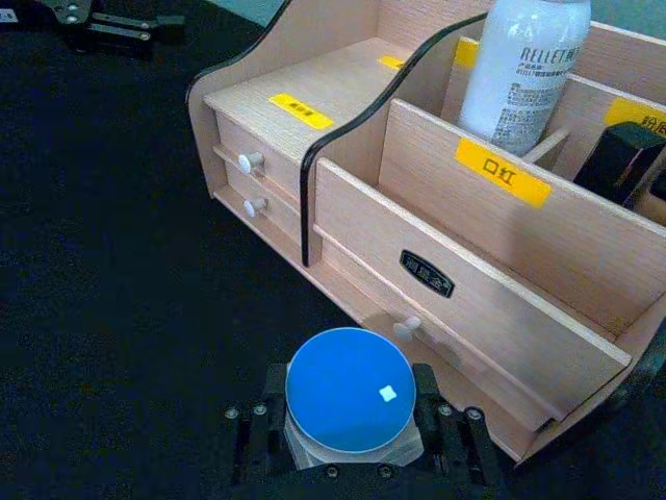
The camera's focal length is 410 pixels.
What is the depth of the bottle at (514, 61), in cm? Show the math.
Real size ≈ 4.4 cm
Opposite edges: (479, 46), (565, 83)
Apparent size = √((565 − 479)² + (83 − 46)²) = 94 px
Distance = focal length × real size / apparent size = 410 × 4.4 / 94 = 19.2 cm
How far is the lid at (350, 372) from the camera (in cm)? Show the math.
Real size ≈ 5.2 cm
Opposite edges: (350, 328), (350, 452)
Apparent size = 452 − 328 = 124 px
Distance = focal length × real size / apparent size = 410 × 5.2 / 124 = 17.2 cm
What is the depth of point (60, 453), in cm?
19.8
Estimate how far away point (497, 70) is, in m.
0.190
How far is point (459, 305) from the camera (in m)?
0.186
